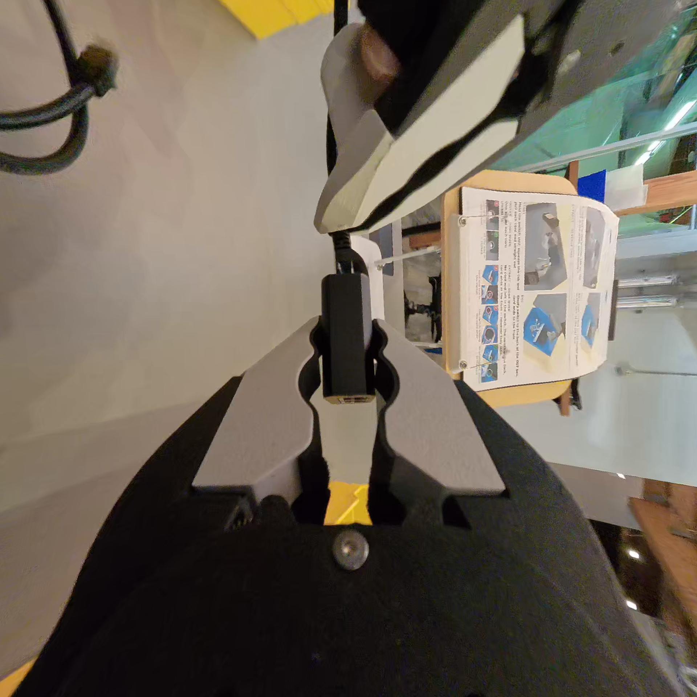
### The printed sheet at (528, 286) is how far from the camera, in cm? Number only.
44.1

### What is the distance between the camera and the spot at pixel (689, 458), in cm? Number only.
347.8

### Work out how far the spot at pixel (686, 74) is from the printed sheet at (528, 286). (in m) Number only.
5.311

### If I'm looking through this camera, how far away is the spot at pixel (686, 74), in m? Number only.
3.222

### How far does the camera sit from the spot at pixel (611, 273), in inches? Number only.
22.6

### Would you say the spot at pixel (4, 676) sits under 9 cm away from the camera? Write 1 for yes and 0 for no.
0

